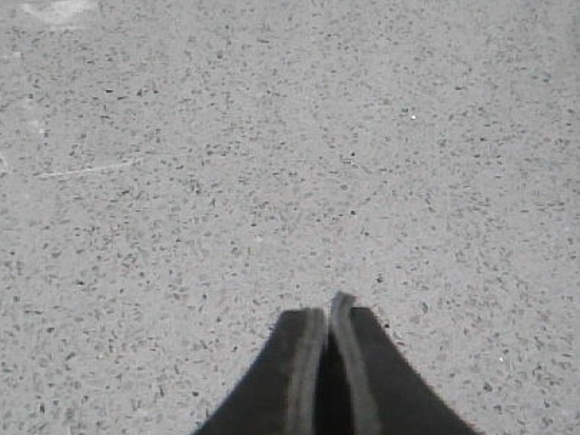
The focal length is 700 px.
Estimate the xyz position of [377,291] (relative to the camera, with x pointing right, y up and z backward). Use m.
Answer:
(0.033, -0.028, -0.264)

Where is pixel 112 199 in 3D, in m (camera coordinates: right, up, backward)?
(-0.071, 0.007, -0.288)

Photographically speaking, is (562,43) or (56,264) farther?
(562,43)

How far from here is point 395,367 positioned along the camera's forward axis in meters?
0.10

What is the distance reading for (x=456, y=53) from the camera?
1.139ft

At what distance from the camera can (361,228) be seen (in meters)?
0.28

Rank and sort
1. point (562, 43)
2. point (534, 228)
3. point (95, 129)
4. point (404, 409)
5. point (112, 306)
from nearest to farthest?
point (404, 409), point (112, 306), point (534, 228), point (95, 129), point (562, 43)

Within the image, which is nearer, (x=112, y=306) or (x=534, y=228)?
(x=112, y=306)

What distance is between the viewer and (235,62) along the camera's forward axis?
33.9 cm

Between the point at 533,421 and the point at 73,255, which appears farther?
the point at 73,255

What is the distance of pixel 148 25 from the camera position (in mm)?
354

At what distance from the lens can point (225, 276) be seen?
26.7cm

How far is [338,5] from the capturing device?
14.51 inches

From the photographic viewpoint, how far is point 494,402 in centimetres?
23.9

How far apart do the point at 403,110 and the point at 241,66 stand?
0.08 m

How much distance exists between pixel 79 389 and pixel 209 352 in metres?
0.04

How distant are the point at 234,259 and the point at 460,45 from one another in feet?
0.56

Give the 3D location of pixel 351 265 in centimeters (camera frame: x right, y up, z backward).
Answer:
(2.4, -1.9, -27.1)

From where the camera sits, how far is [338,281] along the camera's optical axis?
266 millimetres

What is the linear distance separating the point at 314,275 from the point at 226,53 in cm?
13.3

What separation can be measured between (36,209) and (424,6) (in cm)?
22.1

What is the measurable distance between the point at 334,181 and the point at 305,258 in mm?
41

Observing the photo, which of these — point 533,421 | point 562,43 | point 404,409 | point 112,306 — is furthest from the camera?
point 562,43
